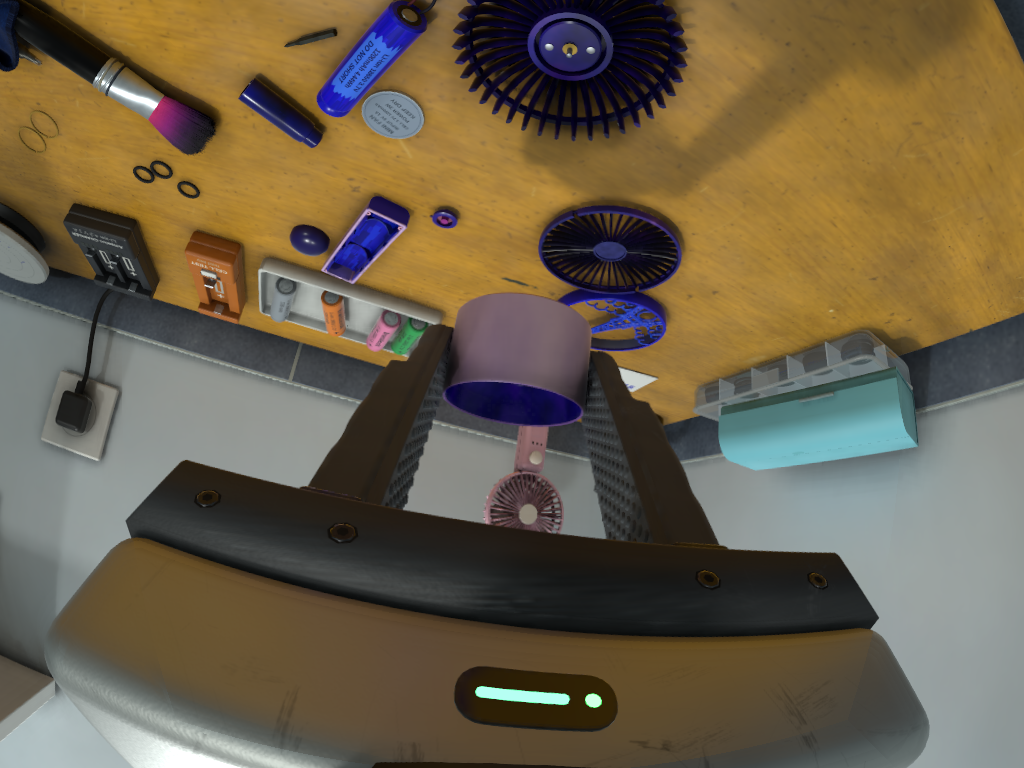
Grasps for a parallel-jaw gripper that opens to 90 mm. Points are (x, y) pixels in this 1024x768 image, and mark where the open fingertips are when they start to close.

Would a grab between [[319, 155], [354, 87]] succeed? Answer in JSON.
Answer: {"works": false, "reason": "blocked"}

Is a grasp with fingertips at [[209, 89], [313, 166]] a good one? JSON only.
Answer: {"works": false, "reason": "misses"}

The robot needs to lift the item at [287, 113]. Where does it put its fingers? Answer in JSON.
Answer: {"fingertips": [[233, 62], [340, 150]]}

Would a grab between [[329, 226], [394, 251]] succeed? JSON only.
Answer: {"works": true}

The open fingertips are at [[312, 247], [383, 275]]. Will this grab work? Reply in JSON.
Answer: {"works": false, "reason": "blocked"}

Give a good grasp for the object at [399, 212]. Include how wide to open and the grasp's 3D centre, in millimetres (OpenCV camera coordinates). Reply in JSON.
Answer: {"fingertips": [[330, 225], [394, 253]], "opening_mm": 50, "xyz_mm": [-101, -98, 317]}

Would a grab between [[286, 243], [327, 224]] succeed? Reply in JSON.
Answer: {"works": true}

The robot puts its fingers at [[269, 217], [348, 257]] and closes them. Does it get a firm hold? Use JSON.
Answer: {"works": false, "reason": "blocked"}

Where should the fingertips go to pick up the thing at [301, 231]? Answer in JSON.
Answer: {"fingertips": [[283, 250], [333, 218]]}

